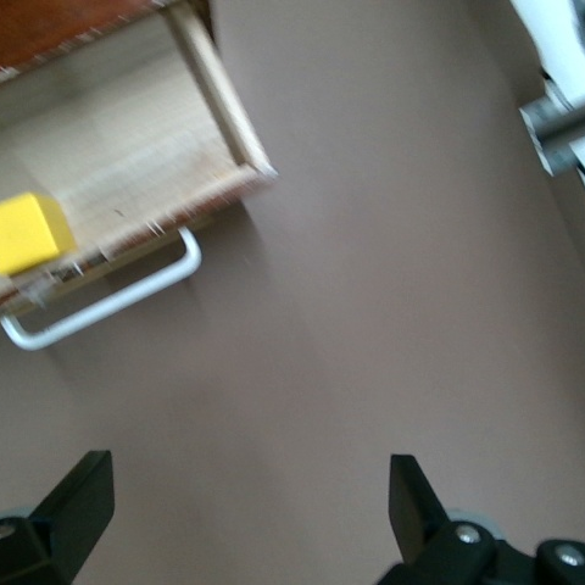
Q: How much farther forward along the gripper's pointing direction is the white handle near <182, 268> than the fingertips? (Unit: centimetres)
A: 23 centimetres
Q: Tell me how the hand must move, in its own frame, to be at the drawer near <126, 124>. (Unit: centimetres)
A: 12 centimetres left, 18 centimetres up, 26 centimetres forward
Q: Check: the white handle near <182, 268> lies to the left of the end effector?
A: yes
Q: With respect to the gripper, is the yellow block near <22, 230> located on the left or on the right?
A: left
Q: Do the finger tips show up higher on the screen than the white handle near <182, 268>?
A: no
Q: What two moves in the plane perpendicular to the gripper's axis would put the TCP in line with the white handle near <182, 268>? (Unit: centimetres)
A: 7 centimetres left, 5 centimetres up
